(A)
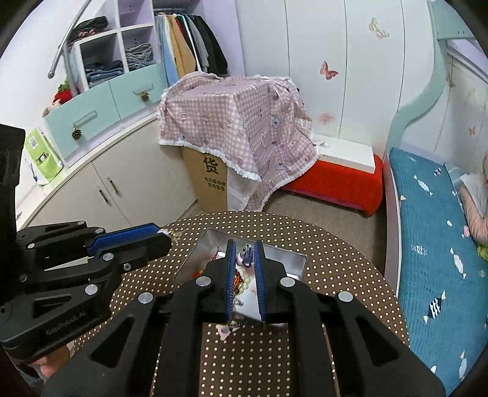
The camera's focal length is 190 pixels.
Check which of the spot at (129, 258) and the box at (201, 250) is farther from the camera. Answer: The box at (201, 250)
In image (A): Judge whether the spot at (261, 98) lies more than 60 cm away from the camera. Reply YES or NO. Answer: YES
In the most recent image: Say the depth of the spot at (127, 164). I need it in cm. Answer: 80.2 cm
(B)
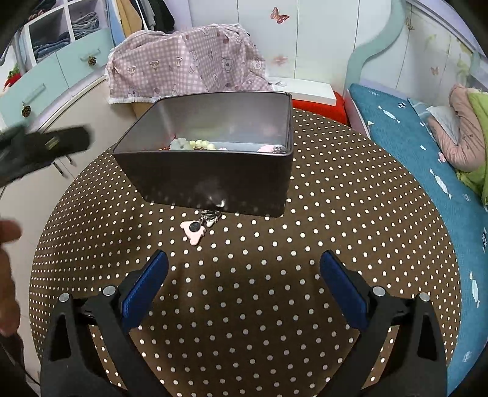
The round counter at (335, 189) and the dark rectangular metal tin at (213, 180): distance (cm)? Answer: 11.7 cm
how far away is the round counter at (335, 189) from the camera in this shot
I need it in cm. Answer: 16.8 cm
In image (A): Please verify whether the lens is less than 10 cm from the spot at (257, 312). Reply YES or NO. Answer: NO
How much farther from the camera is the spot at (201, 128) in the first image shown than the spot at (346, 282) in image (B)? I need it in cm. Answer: 77.9 cm
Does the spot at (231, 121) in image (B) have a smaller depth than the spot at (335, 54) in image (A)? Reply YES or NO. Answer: YES
